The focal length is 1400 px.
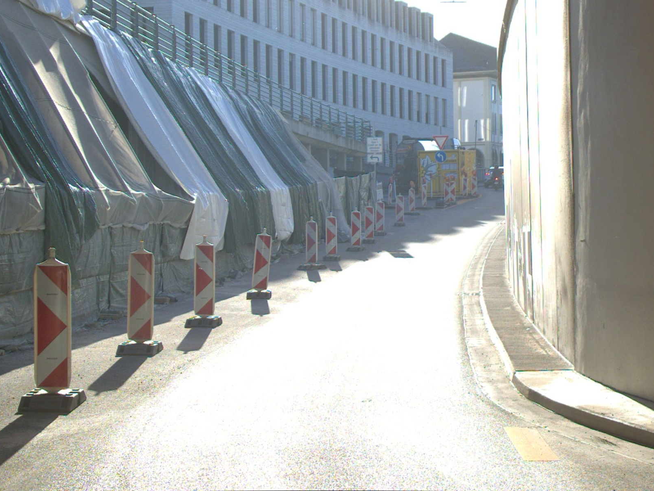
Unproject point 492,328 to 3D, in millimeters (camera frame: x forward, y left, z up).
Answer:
(20190, -2387, -1192)

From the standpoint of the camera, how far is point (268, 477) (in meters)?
8.56

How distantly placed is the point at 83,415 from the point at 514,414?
3516 millimetres

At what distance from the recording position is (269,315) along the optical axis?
22.4 metres

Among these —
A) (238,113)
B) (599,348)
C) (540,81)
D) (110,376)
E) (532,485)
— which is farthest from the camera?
(238,113)

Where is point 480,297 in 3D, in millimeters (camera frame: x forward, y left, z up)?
(26597, -2908, -985)

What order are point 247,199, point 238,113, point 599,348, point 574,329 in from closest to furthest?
point 599,348
point 574,329
point 247,199
point 238,113

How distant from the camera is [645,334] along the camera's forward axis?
445 inches

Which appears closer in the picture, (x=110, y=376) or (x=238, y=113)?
(x=110, y=376)

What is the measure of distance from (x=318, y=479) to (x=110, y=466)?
141cm

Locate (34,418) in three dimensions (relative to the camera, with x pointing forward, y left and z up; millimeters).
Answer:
(11143, 2330, -1367)

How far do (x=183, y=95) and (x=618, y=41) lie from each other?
21510 millimetres

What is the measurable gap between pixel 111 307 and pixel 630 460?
42.3 feet

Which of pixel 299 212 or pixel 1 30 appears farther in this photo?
pixel 299 212

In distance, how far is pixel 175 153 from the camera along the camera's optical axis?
93.4ft

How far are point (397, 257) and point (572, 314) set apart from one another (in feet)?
78.9

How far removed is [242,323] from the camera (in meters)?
20.7

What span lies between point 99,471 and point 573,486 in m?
2.94

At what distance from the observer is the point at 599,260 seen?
12748 mm

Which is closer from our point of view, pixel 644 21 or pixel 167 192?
pixel 644 21

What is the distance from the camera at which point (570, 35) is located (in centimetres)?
1459

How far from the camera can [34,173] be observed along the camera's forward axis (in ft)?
56.8

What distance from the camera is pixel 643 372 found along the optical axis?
11424 millimetres
